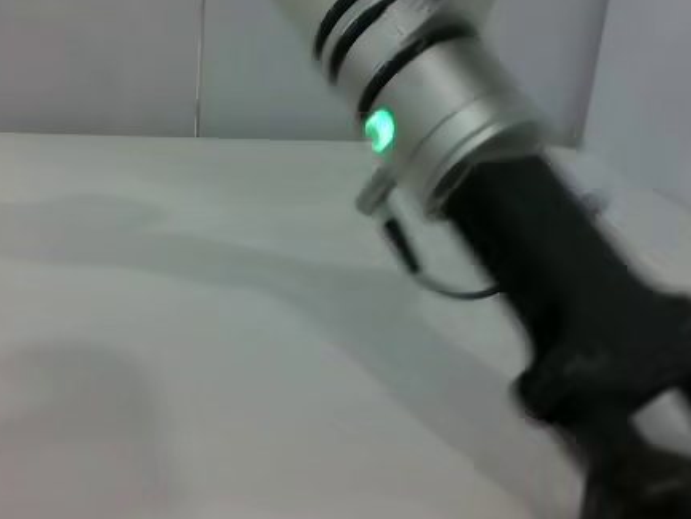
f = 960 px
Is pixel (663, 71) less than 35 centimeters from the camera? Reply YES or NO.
NO
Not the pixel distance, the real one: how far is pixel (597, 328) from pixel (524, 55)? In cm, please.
about 66.5 centimeters
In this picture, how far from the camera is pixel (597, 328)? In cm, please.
about 34.4 centimeters
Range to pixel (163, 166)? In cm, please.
about 78.2 centimeters
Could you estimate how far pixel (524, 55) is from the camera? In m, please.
about 0.962 meters
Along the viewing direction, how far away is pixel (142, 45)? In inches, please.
about 32.9 inches
